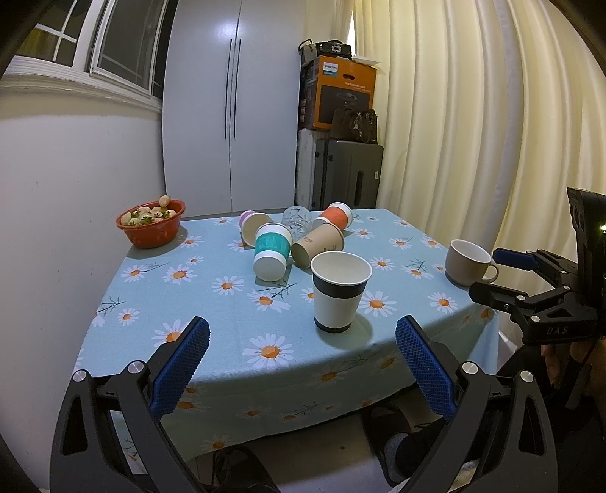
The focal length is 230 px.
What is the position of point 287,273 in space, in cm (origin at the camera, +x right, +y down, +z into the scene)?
(-3.1, 3.7, 42.2)

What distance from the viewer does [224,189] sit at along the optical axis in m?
1.647

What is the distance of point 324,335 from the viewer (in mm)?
298

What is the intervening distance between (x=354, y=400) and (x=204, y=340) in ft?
1.240

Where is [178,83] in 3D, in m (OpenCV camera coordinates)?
(-0.878, -1.187, 1.141)

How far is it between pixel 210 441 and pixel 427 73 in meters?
1.641

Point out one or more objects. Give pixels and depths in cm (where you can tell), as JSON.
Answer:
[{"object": "beige mug", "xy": [467, 261], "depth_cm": 36.9}, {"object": "blue daisy tablecloth", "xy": [212, 303], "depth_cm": 33.6}, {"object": "clear glass", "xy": [297, 220]}]

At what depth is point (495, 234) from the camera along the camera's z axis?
732 mm

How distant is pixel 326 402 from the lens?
1.090 feet

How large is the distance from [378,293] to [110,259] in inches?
38.59

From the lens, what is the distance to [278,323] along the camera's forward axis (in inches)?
12.33

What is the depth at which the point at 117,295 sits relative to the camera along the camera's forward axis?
0.314 m

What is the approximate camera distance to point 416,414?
527 mm

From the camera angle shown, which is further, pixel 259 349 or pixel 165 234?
pixel 165 234

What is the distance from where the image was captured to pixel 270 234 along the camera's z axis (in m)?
0.411

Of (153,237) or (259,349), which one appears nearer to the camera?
(259,349)

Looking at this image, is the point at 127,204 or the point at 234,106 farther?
the point at 234,106

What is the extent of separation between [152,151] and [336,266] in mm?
1533
